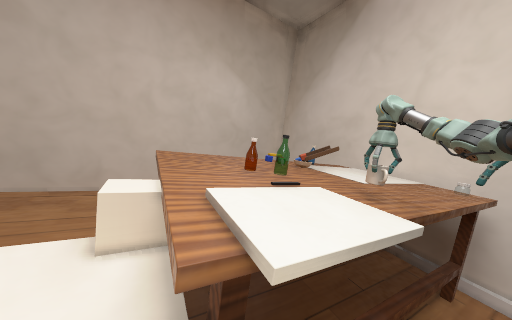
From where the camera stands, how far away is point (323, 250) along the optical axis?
0.917 ft

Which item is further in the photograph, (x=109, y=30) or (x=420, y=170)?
(x=109, y=30)

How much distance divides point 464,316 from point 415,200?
1.07m

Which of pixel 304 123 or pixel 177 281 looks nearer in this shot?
pixel 177 281

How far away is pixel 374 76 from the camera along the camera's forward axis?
2.16 meters

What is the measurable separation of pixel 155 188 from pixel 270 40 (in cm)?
339.0

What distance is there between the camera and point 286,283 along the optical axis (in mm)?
1256

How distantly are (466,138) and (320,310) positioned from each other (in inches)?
44.55

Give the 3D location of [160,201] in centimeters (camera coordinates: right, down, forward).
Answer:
(-28.9, 12.6, 56.0)

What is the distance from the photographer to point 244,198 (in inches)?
18.29

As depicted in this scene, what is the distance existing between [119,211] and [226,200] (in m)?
0.32

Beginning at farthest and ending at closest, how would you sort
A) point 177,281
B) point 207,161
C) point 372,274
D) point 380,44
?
point 380,44
point 372,274
point 207,161
point 177,281

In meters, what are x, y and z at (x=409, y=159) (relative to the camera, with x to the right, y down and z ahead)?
(1.507, -0.005, 1.817)

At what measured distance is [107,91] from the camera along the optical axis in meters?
2.24

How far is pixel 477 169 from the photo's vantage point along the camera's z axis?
4.718 feet

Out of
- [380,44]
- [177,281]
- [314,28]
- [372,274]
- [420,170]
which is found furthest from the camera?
[314,28]

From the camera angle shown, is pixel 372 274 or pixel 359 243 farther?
pixel 372 274

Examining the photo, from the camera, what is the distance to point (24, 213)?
1.63 meters

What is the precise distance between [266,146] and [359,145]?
1.62 metres

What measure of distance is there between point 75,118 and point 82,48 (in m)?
0.79

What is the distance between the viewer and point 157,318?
0.36 metres

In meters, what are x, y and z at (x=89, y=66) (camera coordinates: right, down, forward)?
(-1.910, -1.073, 2.123)

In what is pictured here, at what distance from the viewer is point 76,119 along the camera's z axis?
2.14 metres
